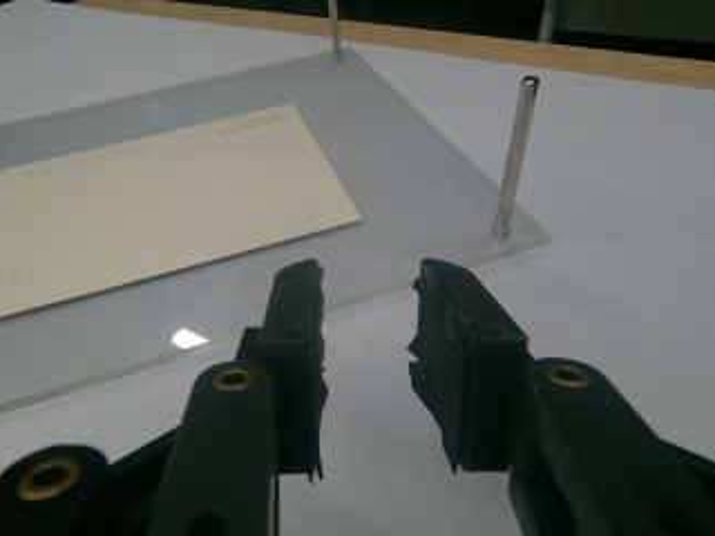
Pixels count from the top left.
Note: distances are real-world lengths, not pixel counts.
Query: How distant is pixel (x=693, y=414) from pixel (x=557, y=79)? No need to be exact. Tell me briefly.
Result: Estimated: 10 inches.
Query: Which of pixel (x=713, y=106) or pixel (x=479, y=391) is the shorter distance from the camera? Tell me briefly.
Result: Pixel (x=479, y=391), I think.
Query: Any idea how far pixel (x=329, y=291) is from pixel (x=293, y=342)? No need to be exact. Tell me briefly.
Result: About 5 inches apart.
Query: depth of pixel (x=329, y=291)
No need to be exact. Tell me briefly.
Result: Depth: 8 inches.
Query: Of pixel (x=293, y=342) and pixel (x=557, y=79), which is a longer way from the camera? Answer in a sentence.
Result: Pixel (x=557, y=79) is farther.
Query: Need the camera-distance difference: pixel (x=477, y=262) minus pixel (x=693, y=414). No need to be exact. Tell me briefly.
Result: Around 2 inches deeper.
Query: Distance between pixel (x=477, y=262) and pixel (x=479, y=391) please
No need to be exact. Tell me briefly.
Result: ~5 inches
